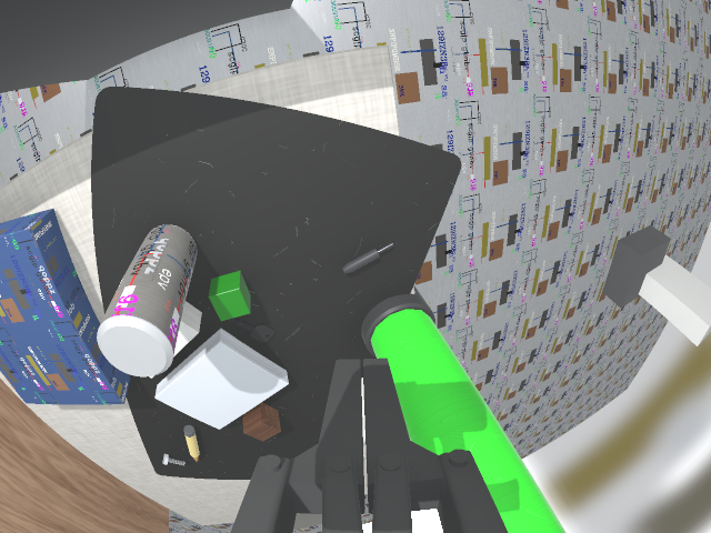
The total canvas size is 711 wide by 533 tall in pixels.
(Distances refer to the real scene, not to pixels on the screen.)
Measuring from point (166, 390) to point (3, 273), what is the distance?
22.9 centimetres

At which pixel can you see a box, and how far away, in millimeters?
(221, 381), 351 millimeters

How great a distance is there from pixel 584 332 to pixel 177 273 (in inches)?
114.02

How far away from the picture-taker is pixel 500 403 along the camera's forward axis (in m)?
2.403

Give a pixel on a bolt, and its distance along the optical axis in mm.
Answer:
(167, 459), 433 mm

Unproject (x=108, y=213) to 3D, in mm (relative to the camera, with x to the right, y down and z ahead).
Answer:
(-224, -48, 243)

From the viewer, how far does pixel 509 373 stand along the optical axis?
2158 mm

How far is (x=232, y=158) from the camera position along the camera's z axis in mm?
255

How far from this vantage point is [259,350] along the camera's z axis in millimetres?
371

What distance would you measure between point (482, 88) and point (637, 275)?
5.665ft

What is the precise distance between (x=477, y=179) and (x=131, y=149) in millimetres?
1245

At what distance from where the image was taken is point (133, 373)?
0.584 feet

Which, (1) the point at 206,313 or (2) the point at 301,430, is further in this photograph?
(2) the point at 301,430

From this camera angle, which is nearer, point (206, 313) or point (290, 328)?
point (206, 313)

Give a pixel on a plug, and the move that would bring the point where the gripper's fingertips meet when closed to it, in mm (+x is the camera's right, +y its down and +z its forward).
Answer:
(364, 259), offset (7, -46, 214)

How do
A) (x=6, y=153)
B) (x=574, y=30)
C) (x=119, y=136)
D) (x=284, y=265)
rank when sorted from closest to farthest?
(x=119, y=136), (x=284, y=265), (x=6, y=153), (x=574, y=30)

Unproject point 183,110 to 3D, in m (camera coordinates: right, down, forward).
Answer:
(-0.137, -0.124, 0.222)

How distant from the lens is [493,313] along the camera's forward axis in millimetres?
1717

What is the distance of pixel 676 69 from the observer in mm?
1145

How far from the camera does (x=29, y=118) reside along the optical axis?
65.4 cm

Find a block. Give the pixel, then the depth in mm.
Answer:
(261,422), 390 mm

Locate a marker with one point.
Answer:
(191,442)

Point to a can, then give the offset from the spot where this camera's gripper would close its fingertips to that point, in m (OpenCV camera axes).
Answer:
(149, 304), offset (-0.129, -0.015, 0.060)
